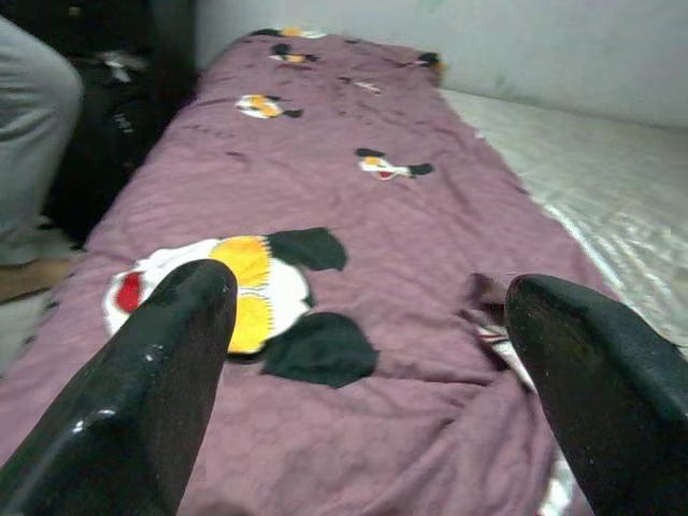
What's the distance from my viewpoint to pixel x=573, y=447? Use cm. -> 7.7 cm
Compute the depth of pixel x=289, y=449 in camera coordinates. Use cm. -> 28.0 cm
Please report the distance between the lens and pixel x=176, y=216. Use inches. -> 20.5 in
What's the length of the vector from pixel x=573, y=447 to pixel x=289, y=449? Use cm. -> 23.4 cm
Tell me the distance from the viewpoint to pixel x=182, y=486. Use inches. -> 2.9 in
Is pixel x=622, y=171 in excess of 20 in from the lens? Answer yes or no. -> Yes
